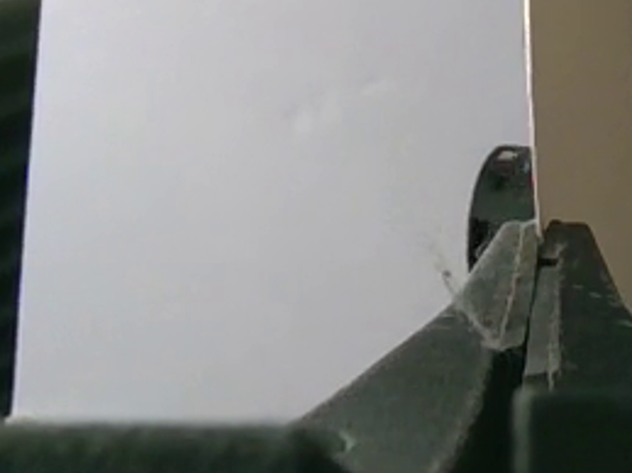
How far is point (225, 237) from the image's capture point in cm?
87.7

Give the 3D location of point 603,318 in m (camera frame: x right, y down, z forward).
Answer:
(0.027, 0.008, 0.100)

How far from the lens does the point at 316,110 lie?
79.1 centimetres

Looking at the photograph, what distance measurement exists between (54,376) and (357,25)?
0.455m

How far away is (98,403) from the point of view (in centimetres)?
101.3

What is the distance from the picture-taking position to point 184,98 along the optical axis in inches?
33.13

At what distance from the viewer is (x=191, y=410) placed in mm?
967

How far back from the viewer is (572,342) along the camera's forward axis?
9.4cm

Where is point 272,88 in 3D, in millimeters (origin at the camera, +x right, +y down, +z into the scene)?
(-29, -109, 802)

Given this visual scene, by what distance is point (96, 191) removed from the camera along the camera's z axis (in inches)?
36.17

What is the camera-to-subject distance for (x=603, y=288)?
10.9 centimetres

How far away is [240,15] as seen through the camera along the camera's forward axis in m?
0.789

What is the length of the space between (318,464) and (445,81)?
2.310 ft

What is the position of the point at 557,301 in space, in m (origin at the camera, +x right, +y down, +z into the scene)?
(0.024, 0.007, 0.107)
